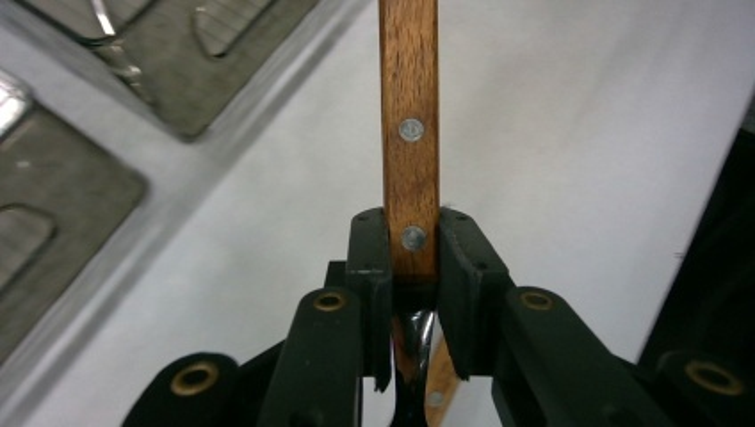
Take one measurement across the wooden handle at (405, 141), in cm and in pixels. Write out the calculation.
Real span ≈ 1.1 cm
Opposite edges: (382, 141), (436, 141)
Span in pixels = 436 − 382 = 54 px
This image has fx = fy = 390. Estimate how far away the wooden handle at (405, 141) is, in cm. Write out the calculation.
Distance from the camera = focal length × real span / span in pixels = 390 × 1.1 / 54 = 7.9 cm
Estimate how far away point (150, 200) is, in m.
0.20
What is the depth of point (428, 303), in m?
0.09
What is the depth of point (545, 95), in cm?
21.9
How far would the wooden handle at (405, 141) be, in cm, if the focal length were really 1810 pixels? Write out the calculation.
Distance from the camera = focal length × real span / span in pixels = 1810 × 1.1 / 54 = 36.9 cm
